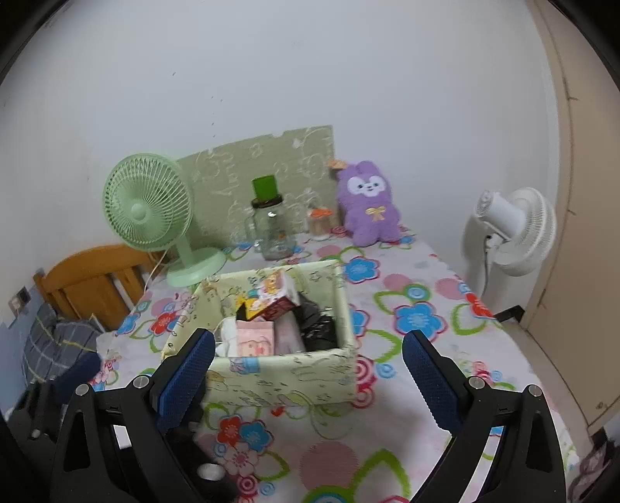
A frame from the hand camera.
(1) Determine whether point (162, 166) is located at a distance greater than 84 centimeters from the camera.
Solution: no
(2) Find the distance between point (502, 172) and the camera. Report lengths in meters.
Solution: approx. 0.593 meters
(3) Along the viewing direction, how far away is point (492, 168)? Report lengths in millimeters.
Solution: approx. 587 millimeters
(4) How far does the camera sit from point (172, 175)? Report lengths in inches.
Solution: approx. 14.6 inches
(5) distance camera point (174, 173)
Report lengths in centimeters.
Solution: approx. 37.2 centimeters
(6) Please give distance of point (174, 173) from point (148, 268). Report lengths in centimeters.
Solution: approx. 40.9 centimeters
